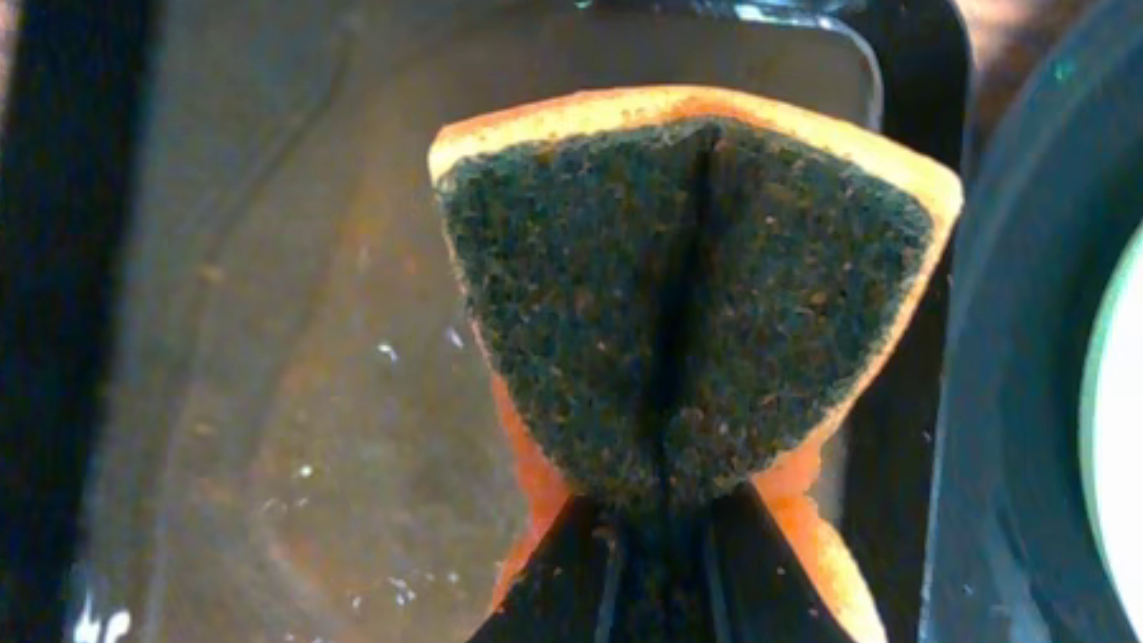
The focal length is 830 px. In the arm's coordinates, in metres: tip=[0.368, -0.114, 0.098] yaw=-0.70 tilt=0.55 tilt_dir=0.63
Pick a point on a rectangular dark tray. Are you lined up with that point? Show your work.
Rectangular dark tray: pixel (72, 255)
Spot straight below the gripper: (654, 497)
Gap right in the picture: about -0.109 m
Gap up in the picture: about 0.028 m
Picture right, in the arm's axes = (cos(yaw), sin(yaw)) = (cos(-0.70), sin(-0.70)) = (0.765, -0.644)
Picture up, in the arm's axes = (-sin(yaw), cos(yaw)) = (0.644, 0.765)
Move = gap right * picture right + gap up * picture up = -0.109 * (0.765, -0.644) + 0.028 * (0.644, 0.765) = (-0.065, 0.092) m
Target = tip + move = (0.368, -0.114) + (-0.065, 0.092) = (0.303, -0.022) m
Distance to move = sqrt((-0.065)^2 + 0.092^2) = 0.113 m
Lined up (within 0.02 m)? 0.113 >= 0.02, so no
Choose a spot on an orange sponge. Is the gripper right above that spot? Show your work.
Orange sponge: pixel (694, 296)
Spot straight below the gripper: (654, 497)
Gap right in the picture: about 0.002 m
Gap up in the picture: about 0.024 m
Picture right, in the arm's axes = (cos(yaw), sin(yaw)) = (cos(-0.70), sin(-0.70)) = (0.765, -0.644)
Picture up, in the arm's axes = (-sin(yaw), cos(yaw)) = (0.644, 0.765)
Move = gap right * picture right + gap up * picture up = 0.002 * (0.765, -0.644) + 0.024 * (0.644, 0.765) = (0.017, 0.017) m
Target = tip + move = (0.368, -0.114) + (0.017, 0.017) = (0.385, -0.097) m
Distance to move = sqrt(0.017^2 + 0.017^2) = 0.024 m
Lined up (within 0.02 m)? 0.024 >= 0.02, so no
